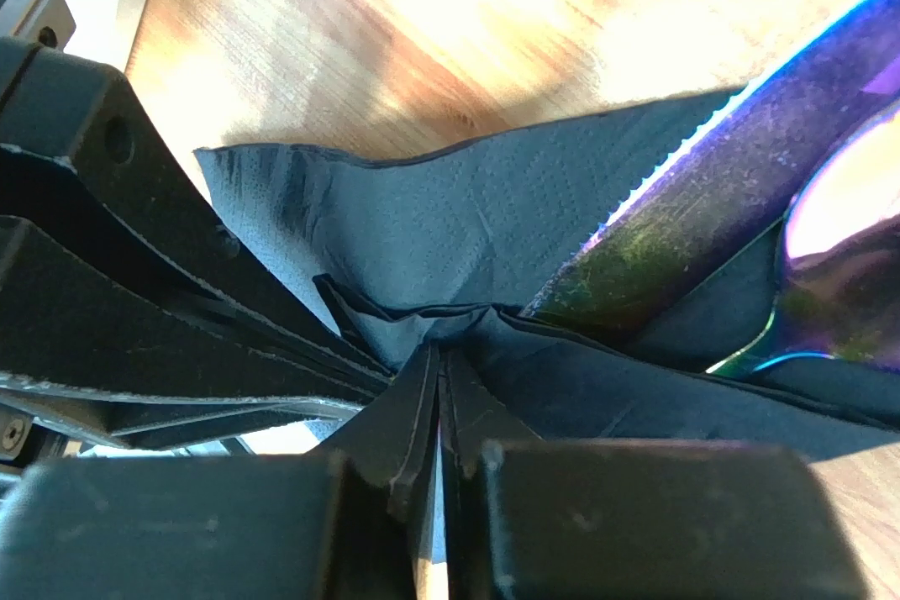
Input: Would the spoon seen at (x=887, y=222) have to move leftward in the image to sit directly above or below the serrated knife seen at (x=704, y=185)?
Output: yes
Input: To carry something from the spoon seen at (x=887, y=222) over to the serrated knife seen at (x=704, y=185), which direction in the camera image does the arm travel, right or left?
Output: left
